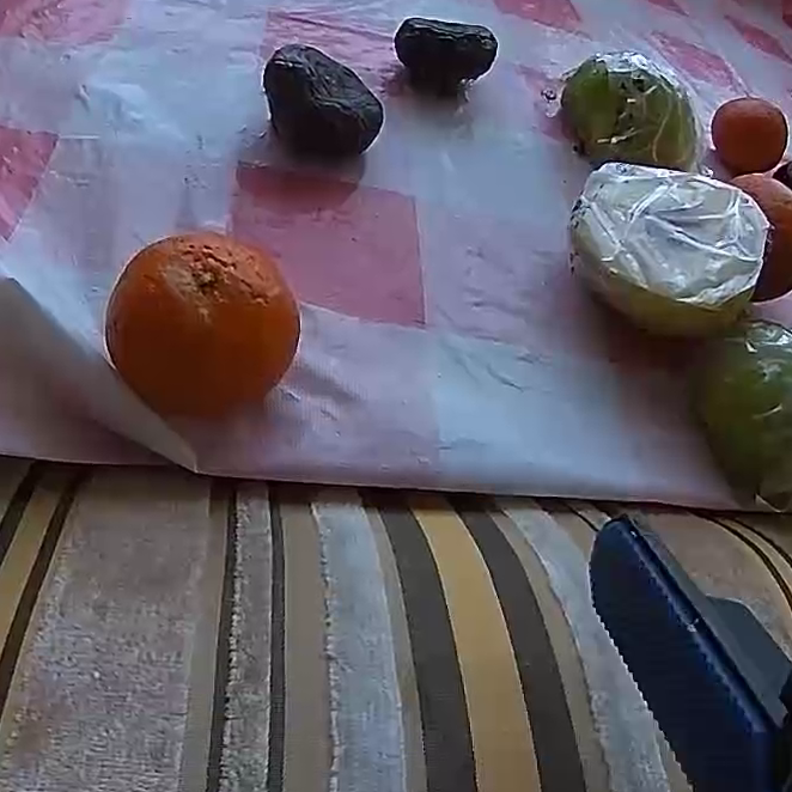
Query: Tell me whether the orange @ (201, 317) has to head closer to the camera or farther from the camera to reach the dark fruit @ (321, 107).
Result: Farther
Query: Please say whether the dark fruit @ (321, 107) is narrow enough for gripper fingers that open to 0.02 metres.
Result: No
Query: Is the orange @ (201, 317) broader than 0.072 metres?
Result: No
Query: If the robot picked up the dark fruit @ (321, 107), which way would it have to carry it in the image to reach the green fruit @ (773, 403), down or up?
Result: Down
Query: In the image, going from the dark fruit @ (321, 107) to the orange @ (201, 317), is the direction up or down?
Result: Down
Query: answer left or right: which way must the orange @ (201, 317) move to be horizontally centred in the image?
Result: Right
